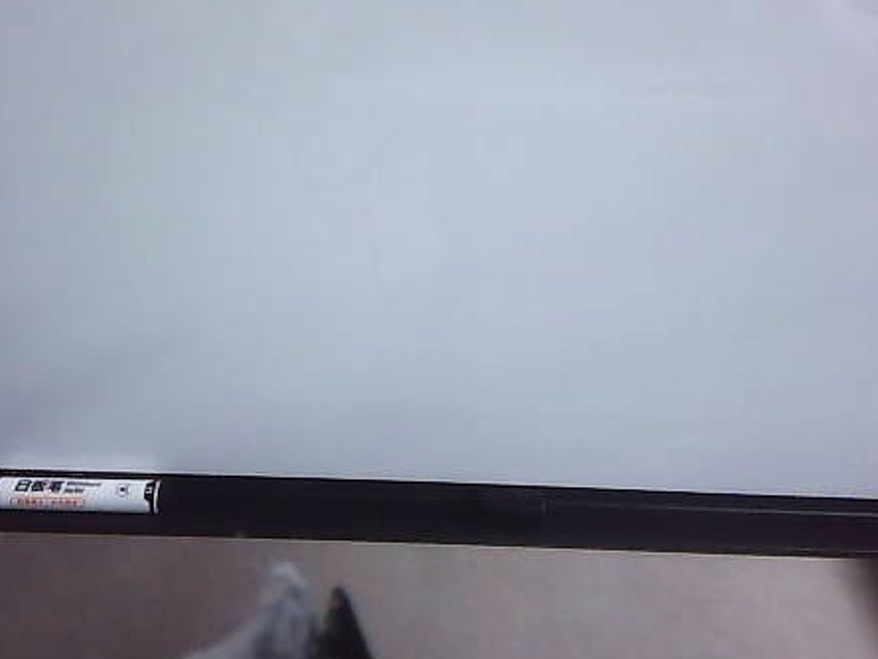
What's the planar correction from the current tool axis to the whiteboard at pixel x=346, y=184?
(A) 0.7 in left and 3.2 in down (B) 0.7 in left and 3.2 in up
(A)
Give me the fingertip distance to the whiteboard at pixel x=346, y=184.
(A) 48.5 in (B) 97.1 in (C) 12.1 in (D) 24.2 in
(C)
